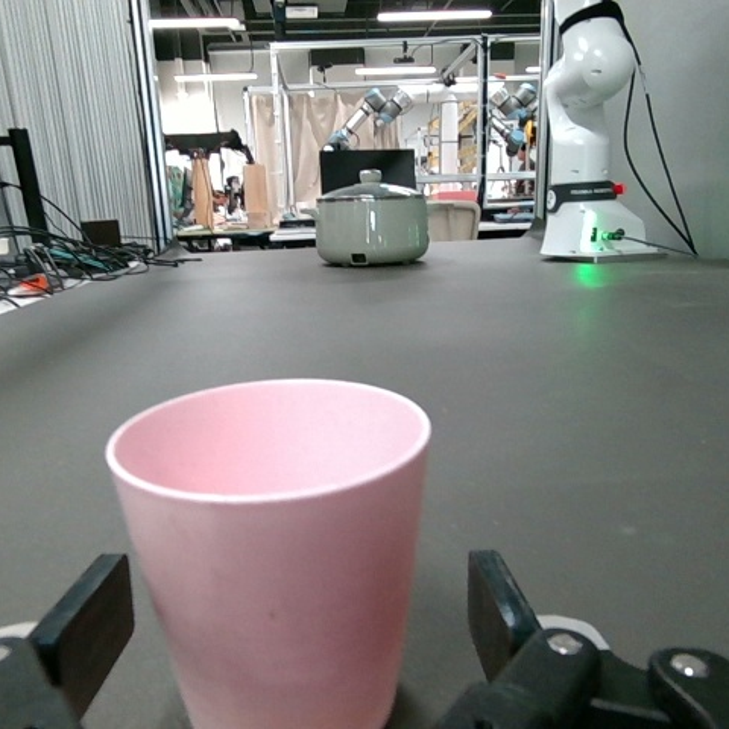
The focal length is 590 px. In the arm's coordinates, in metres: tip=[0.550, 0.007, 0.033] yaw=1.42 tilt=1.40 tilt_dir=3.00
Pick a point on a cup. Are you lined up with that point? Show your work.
Cup: pixel (275, 532)
Spot straight below the gripper: (311, 674)
Gap right in the image ≈ 0.002 m
Gap up in the image ≈ -0.048 m (as if seen from straight overhead; perspective puts the point's pixel above the landing spot)
Image right, in the arm's axes = (cos(yaw), sin(yaw)) = (cos(1.42), sin(1.42)) = (0.150, 0.989)
Image up, in the arm's axes = (-sin(yaw), cos(yaw)) = (-0.989, 0.150)
Move = gap right * image right + gap up * image up = 0.002 * (0.150, 0.989) + (-0.048) * (-0.989, 0.150) = (0.048, -0.005) m
New position = tip + move = (0.550, 0.007) + (0.048, -0.005) = (0.598, 0.002) m
Length of the move = sqrt(0.048^2 + (-0.005)^2) = 0.048 m
Lined up (within 0.02 m)? 0.048 >= 0.02, so no
